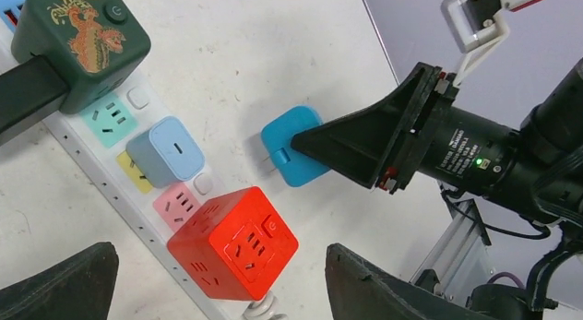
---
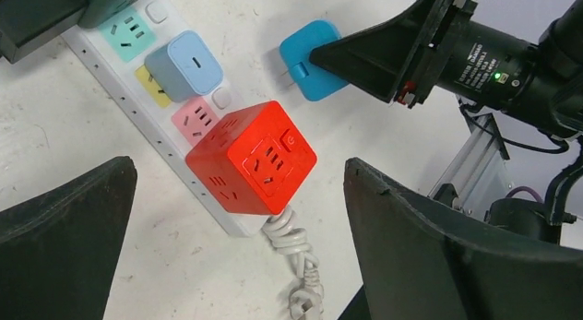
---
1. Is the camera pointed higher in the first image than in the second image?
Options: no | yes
yes
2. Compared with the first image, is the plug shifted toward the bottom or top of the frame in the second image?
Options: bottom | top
top
